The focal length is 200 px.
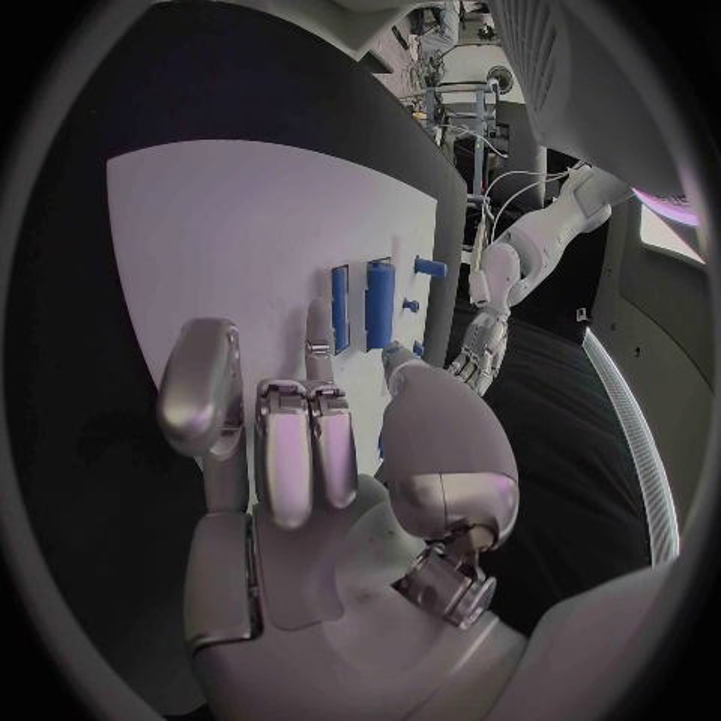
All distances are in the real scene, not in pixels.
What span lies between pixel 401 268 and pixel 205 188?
0.670ft

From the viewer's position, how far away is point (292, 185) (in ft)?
0.331

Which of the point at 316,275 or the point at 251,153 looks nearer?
the point at 251,153

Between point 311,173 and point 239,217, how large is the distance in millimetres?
55

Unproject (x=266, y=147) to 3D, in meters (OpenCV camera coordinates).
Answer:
(-0.049, -0.092, 0.081)

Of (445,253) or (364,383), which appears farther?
(445,253)

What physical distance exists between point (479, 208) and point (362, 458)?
148.7 cm

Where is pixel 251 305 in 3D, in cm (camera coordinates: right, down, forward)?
(-5.8, -2.3, 10.2)

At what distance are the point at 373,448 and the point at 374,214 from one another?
268mm

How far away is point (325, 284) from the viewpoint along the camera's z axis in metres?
0.143

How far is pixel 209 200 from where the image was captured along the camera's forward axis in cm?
6.8

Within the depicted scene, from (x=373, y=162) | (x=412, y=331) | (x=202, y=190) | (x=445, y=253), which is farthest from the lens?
(x=445, y=253)

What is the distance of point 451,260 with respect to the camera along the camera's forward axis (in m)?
0.465

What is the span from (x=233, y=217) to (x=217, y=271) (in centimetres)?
2.3

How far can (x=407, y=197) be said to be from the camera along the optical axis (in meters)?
0.212

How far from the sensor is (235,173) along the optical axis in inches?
2.89

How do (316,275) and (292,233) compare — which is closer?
(292,233)

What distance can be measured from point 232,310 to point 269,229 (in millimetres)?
42

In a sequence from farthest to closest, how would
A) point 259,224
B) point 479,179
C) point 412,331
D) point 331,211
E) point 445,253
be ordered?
point 479,179
point 445,253
point 412,331
point 331,211
point 259,224

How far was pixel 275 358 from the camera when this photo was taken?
0.407 ft

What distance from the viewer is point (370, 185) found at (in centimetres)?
15.5

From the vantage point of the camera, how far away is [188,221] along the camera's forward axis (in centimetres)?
6.4

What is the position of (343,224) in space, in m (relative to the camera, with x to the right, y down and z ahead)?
(-0.010, -0.083, 0.143)
